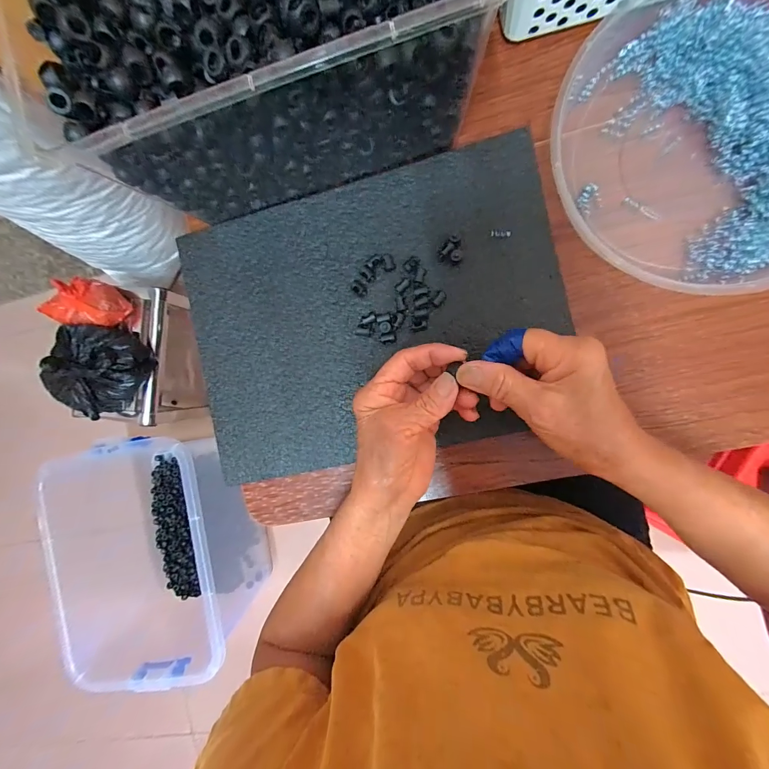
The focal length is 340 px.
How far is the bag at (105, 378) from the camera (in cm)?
68.7
